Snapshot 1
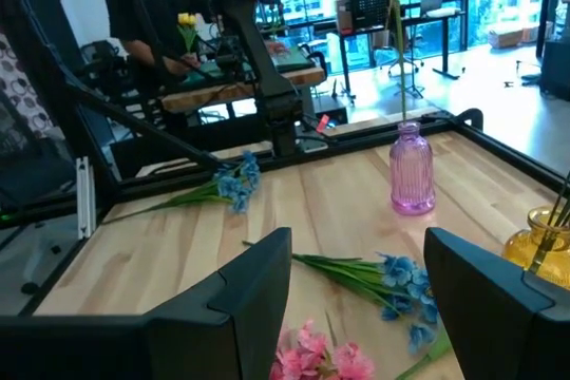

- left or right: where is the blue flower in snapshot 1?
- Right
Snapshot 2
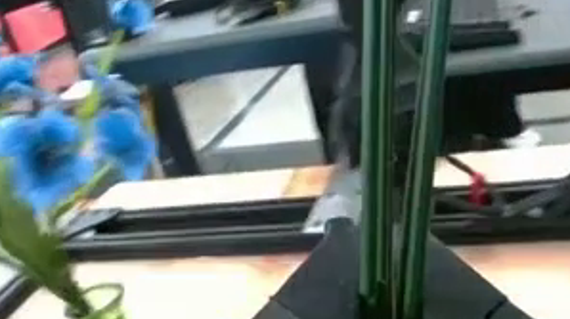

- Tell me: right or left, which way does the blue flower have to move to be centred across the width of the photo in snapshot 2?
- Right
